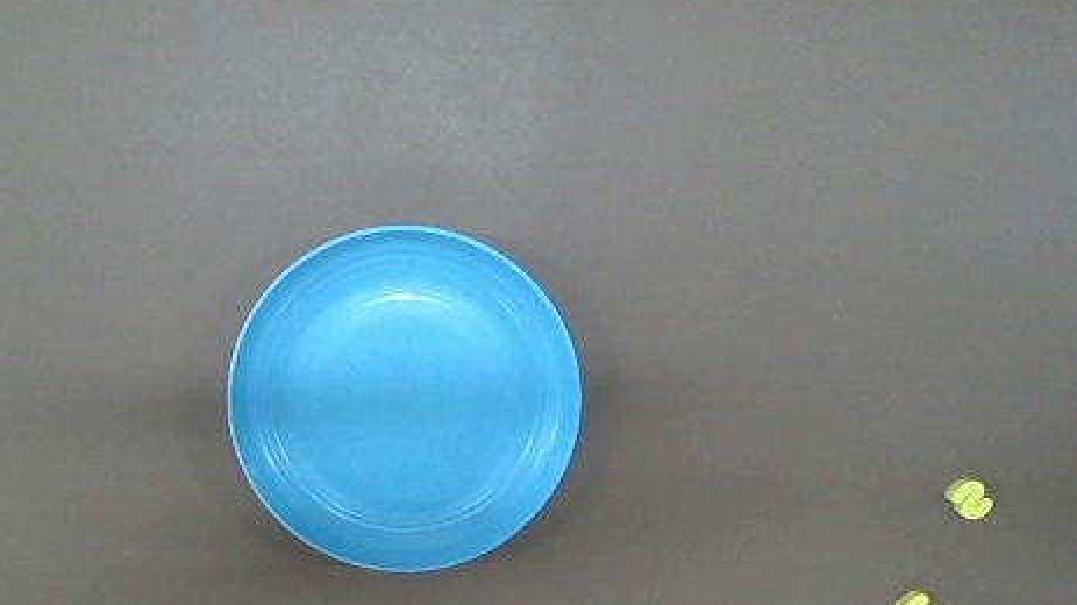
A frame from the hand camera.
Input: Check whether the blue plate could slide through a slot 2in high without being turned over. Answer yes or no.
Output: yes
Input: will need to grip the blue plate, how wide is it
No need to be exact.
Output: About 8in, judging by the image.
